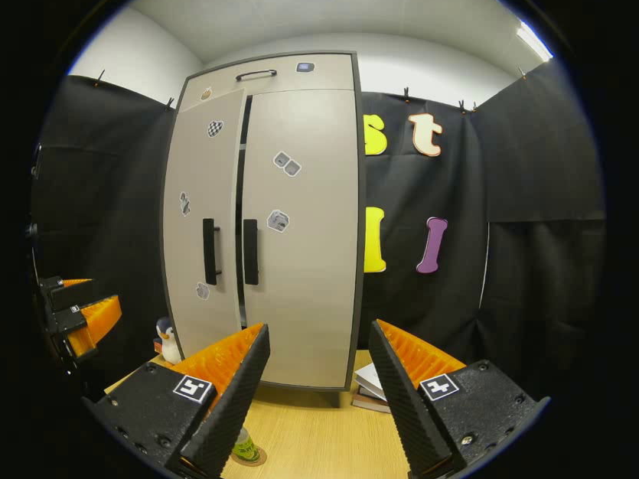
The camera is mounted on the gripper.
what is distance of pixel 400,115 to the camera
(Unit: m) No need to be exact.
0.97 metres
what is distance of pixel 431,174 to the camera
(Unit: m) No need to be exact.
0.98 metres
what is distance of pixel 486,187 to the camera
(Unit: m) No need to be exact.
0.94 metres
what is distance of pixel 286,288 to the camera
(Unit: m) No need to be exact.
0.46 metres
